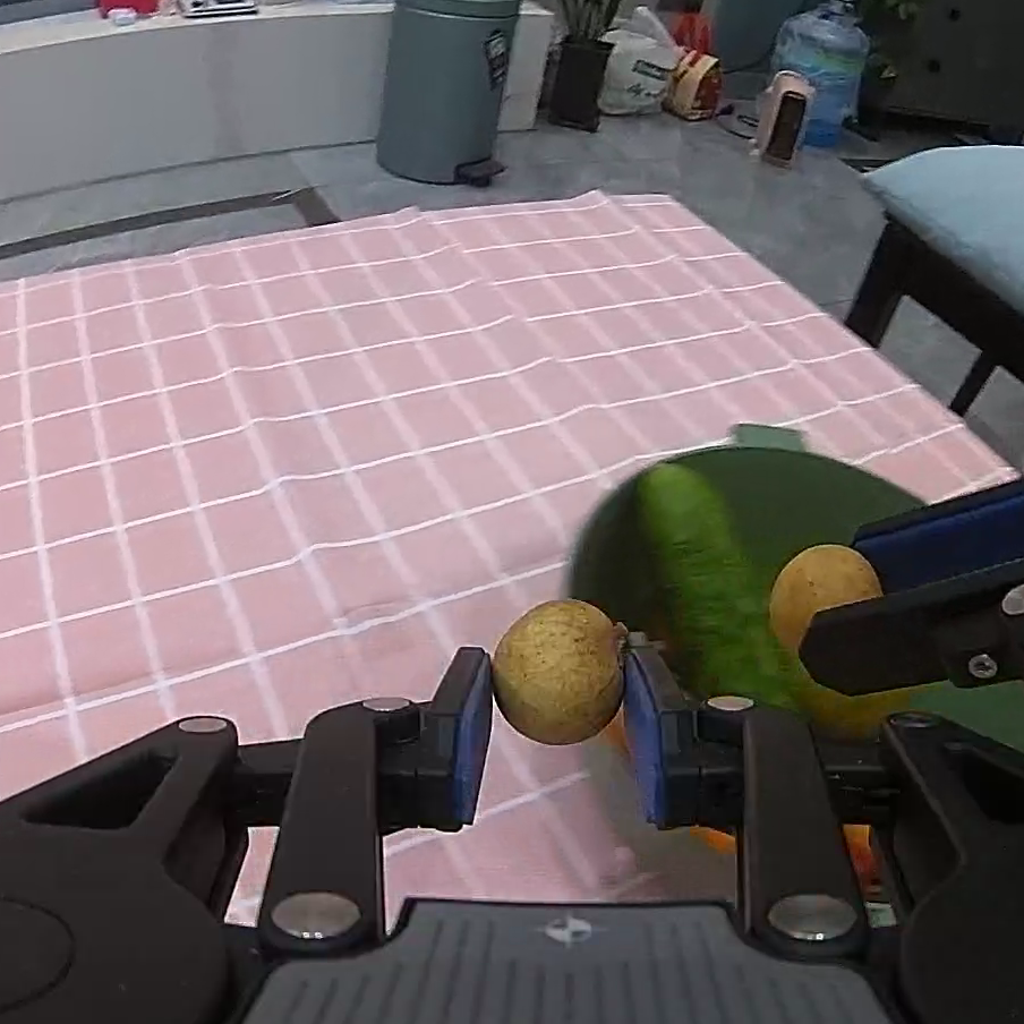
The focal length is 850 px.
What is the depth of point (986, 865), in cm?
6.1
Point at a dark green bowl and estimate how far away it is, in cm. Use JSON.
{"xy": [621, 529], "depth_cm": 31.3}
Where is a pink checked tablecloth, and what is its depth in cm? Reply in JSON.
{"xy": [168, 438], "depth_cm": 40.2}
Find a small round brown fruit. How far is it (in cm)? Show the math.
Pixel: (561, 671)
Edges: (555, 746), (560, 601)
Span in the image = √((560 - 555)² + (746 - 601)²) = 145 px
Physical span ≈ 2.7 cm
Distance from the camera = focal length × physical span / span in the image = 850 × 2.7 / 145 = 15.8 cm
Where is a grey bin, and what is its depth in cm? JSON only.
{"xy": [445, 76], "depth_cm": 150.1}
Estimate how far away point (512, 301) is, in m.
0.557
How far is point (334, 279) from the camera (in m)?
0.540
